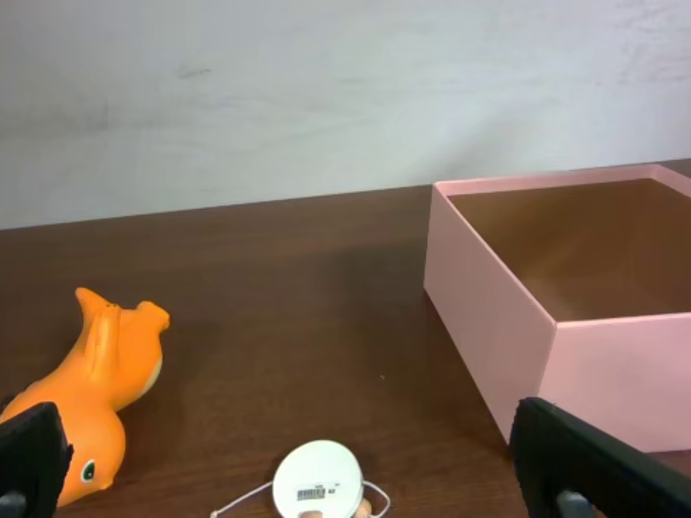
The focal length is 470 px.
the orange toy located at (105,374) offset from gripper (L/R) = left 11.2 cm
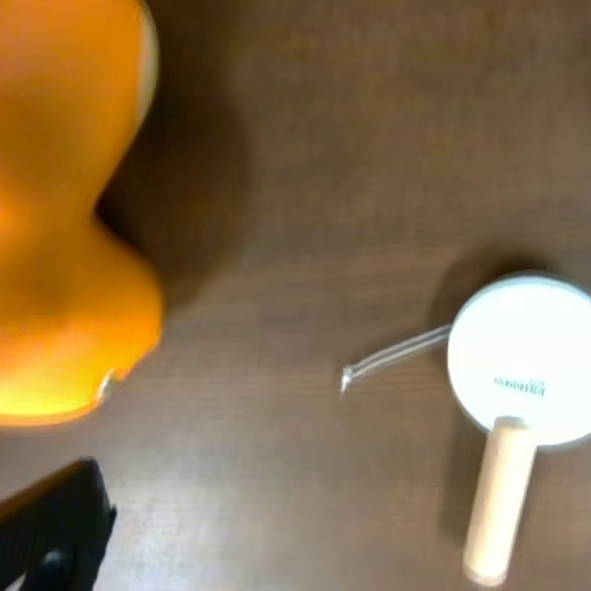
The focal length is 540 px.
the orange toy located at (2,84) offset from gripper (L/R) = left 7.5 cm
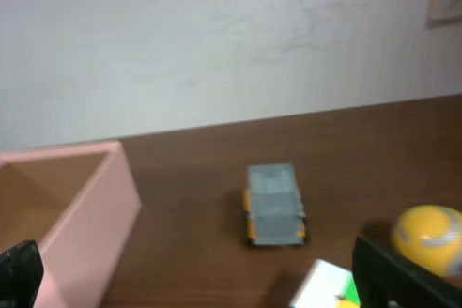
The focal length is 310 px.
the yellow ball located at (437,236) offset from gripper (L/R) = right 19.9 cm
